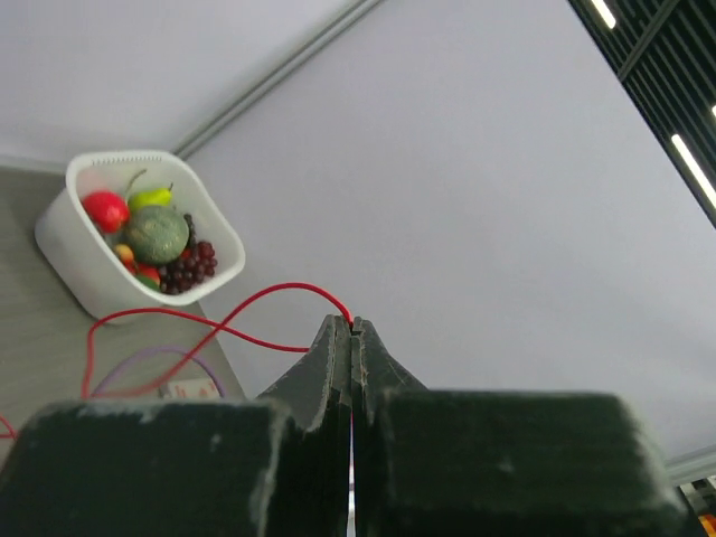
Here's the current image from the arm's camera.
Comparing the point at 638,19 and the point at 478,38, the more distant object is the point at 638,19.
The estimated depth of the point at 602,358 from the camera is 76.1cm.
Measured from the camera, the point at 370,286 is 89.8cm away.
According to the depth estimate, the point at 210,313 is 100.6cm from the camera.
